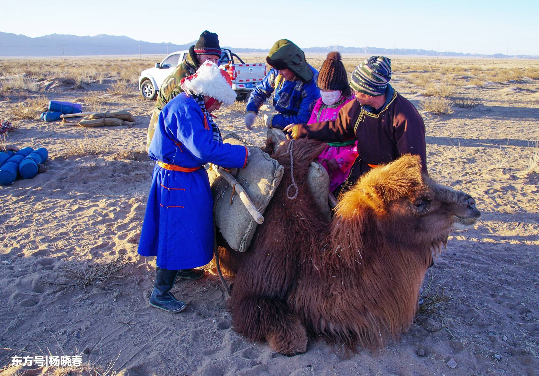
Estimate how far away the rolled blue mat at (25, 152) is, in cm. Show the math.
Edge pixels: (15, 154), (33, 149)
Actual size ≈ 35.2 cm
Size in pixels = √((33 − 15)² + (154 − 149)²) = 19 px
Focal length ≈ 370 px
Depth = focal length × actual size / size in pixels = 370 × 35.2 / 19 = 685.5 cm
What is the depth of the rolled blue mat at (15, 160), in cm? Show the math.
Edge pixels: (5, 162), (23, 156)
Actual size ≈ 33.9 cm
Size in pixels = √((23 − 5)² + (162 − 156)²) = 19 px
Depth = focal length × actual size / size in pixels = 370 × 33.9 / 19 = 660.2 cm
